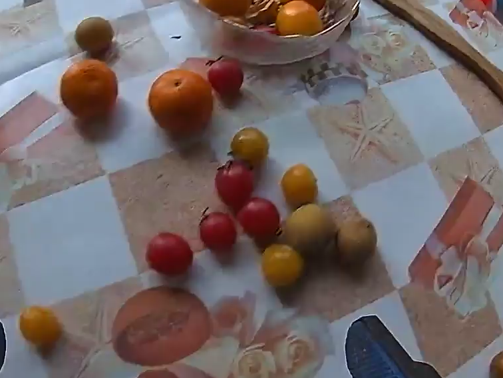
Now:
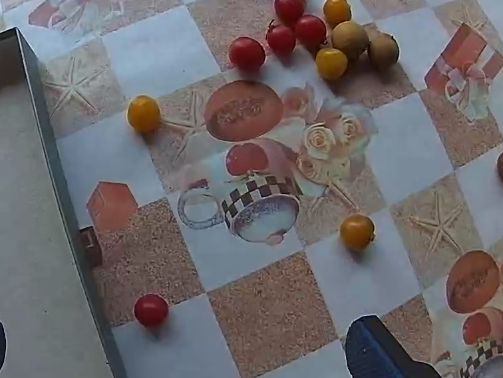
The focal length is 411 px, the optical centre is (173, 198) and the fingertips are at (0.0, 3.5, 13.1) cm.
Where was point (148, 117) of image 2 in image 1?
[43, 331]
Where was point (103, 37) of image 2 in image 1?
[9, 212]
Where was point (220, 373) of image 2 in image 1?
out of view
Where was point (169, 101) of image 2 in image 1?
[72, 308]
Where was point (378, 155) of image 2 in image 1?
[332, 377]
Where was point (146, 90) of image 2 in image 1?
[47, 290]
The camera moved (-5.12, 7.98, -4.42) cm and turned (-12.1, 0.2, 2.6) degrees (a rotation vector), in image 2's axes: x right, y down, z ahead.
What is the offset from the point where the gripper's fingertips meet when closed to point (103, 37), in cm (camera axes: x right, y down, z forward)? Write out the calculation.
In image 1: (9, 212)
Lens distortion: large, but it has little effect on this depth
Corrected for the turn = (9, 212) rotated by (12.1, -0.2, -2.6) degrees = (4, 132)
Parallax in x = 4 - 103 = -99 px
Pixels from centre = 4 - 173 = -169 px
Depth = (focal length * move right - pixels from centre * move ahead) / parallax = (411 * (-5.12) - (-169) * (-4.42)) / (-99) = (-2104.32 - 746.98) / (-99) = -2851.3 / (-99) = 28.8 cm
Right of the camera ~ -5.2 cm
Down from the camera ~ -12.1 cm
From the fingertips = (right, down, depth) - fingertips = (-5.2, -12.1, 28.8) - (0.0, 3.5, 13.1) = (-5.2, -15.6, 15.7) cm
Would the fingertips close on that exact spot? no
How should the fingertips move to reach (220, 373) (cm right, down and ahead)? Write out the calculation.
In image 1: out of view, so can't triangulate
Estimated depth ~ 23.4 cm
Right of the camera ~ 2.9 cm
Down from the camera ~ 10.7 cm
From the fingertips = (right, down, depth) - fingertips = (2.9, 10.7, 23.4) - (0.0, 3.5, 13.1) = (2.9, 7.2, 10.3) cm
Would the fingertips close on that exact spot? no
